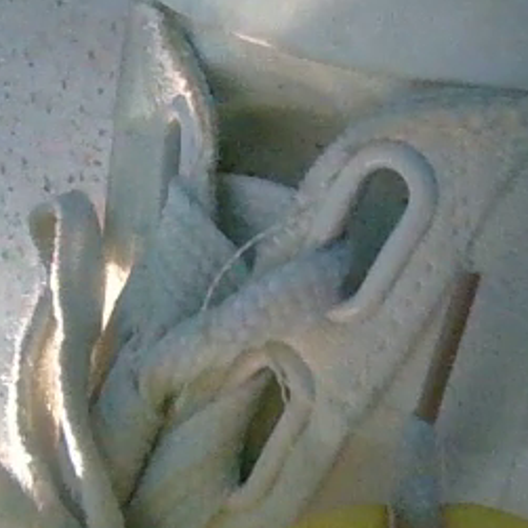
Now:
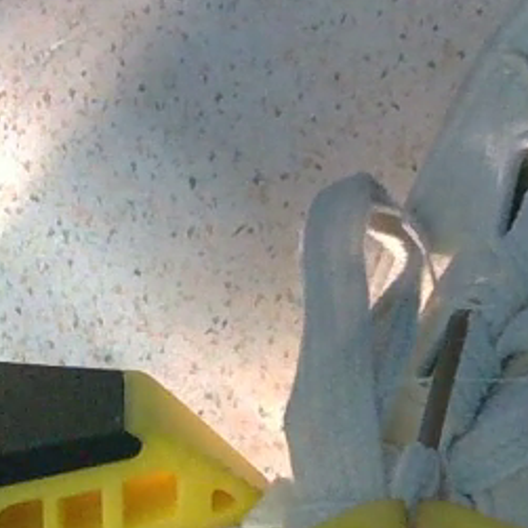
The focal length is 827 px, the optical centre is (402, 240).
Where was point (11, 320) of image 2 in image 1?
out of view
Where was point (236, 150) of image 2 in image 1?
[22, 157]
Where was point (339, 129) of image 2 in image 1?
[107, 115]
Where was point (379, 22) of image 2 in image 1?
out of view
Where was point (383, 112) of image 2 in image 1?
hidden
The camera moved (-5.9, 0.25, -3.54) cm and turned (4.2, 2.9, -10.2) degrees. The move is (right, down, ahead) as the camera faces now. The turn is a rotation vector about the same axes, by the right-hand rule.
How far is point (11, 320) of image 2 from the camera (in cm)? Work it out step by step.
In image 1: out of view, so can't triangulate
Depth ≈ 31.8 cm
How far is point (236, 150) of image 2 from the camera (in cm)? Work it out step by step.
In image 1: (22, 157)
Lens distortion: small
Corrected for the turn = (22, 157) rotated by (-4.2, -2.9, 10.2) degrees = (-11, 146)
Disparity in x = -11 - 236 = -247 px
Pixels from centre = -11 - 402 = -413 px
Depth = (focal length · move right - pixels from centre · move ahead) / disparity = (827 · (-5.9) - (-413) · (-3.54)) / (-247) = (-4879.3 - 1462.02) / (-247) = -6341.32 / (-247) = 25.7 cm
